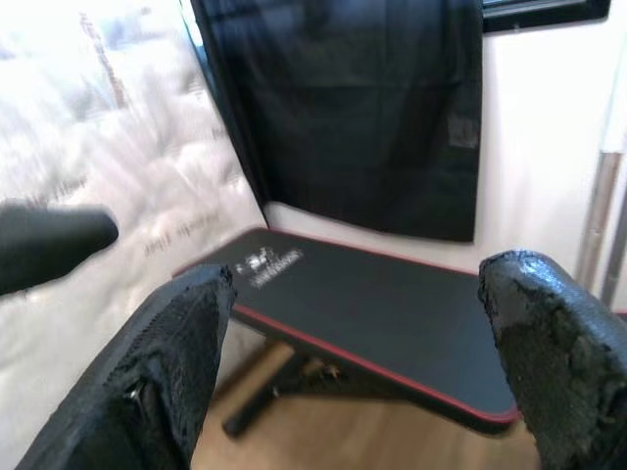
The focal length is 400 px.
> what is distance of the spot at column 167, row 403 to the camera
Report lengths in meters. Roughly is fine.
Roughly 0.07 m from the viewpoint.
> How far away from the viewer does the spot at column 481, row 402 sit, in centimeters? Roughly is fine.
Roughly 45 cm.
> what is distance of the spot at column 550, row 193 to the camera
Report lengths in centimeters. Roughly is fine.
Depth: 77 cm.
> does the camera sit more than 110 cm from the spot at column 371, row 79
no
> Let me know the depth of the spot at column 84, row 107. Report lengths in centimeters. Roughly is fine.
Approximately 80 cm.
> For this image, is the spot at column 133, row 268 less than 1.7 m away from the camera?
yes
